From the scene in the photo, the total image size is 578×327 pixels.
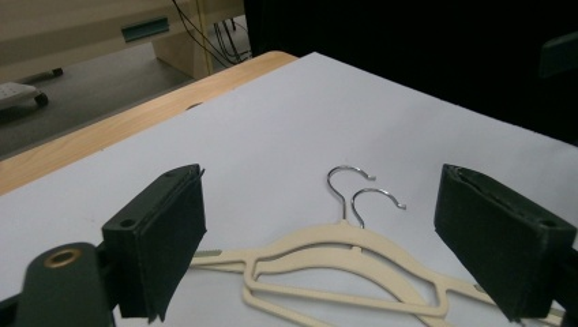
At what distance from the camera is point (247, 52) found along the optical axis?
72.72 inches

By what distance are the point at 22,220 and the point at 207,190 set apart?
0.17m

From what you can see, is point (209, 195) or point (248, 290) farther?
point (209, 195)

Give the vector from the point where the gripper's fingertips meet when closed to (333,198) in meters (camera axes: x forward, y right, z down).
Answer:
(0.186, 0.035, 0.027)

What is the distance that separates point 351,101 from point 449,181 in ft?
1.19

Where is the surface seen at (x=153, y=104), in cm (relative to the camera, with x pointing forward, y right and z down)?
(45.9, -21.2, -9.3)

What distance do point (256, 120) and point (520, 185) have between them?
0.31 metres

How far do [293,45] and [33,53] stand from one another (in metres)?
1.02

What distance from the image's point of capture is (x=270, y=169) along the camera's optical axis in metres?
0.33

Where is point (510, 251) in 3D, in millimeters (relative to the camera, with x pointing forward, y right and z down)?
(69, 52, 21)

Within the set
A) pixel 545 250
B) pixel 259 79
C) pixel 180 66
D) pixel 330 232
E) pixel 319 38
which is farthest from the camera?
pixel 180 66

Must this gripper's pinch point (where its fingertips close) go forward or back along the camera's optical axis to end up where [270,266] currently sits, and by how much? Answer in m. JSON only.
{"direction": "forward", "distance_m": 0.128}

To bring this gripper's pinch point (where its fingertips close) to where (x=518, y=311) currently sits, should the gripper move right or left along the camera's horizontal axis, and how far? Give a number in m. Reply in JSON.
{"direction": "right", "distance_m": 0.044}

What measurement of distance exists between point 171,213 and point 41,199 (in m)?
0.30

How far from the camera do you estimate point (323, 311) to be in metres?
0.22

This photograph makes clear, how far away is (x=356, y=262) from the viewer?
0.804 feet

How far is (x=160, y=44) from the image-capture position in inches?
71.85

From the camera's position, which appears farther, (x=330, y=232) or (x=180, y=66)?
(x=180, y=66)

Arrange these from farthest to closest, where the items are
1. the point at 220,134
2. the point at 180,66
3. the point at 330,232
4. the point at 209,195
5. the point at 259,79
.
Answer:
1. the point at 180,66
2. the point at 259,79
3. the point at 220,134
4. the point at 209,195
5. the point at 330,232

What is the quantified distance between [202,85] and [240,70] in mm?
83

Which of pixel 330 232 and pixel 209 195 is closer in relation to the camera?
pixel 330 232

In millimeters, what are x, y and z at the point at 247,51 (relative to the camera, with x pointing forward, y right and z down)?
(1846, -262, -705)

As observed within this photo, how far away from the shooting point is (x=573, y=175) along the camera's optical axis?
32.5cm

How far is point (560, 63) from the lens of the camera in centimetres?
21.8

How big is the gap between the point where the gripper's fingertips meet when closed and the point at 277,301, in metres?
0.15

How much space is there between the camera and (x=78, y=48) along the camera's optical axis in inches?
45.73

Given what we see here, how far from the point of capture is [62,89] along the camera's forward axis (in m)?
1.62
